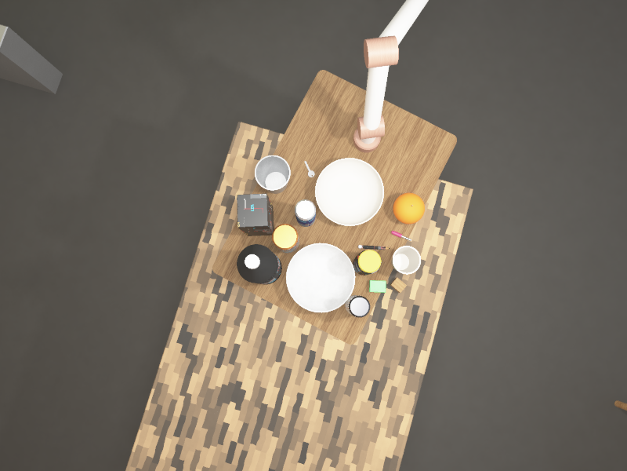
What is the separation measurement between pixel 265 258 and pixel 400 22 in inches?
23.06

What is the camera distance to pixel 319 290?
1342 mm

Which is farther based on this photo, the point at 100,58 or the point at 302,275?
the point at 100,58

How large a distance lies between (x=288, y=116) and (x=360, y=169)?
106.3cm

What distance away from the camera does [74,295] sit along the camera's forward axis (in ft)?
7.326

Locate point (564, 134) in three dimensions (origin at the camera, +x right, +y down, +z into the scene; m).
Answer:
(1.174, -0.471, 2.320)

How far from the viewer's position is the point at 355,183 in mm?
1375

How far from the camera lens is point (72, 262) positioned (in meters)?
2.249

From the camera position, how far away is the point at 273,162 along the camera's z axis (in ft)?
4.306

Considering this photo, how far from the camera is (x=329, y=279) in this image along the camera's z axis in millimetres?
1345

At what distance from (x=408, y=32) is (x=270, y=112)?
0.769 meters

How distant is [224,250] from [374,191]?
0.440 m

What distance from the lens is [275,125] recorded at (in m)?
2.322

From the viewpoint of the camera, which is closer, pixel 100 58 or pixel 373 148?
pixel 373 148

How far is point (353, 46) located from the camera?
7.763ft

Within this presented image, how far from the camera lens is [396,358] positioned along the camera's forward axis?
132.7 cm

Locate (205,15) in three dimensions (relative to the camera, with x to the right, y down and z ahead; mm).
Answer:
(-517, -1055, 2382)

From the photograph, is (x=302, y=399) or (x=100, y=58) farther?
(x=100, y=58)

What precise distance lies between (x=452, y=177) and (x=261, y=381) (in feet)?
4.640

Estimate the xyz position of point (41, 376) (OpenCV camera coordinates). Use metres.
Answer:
(-1.203, 0.622, 2.193)

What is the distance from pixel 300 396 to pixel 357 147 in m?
0.688
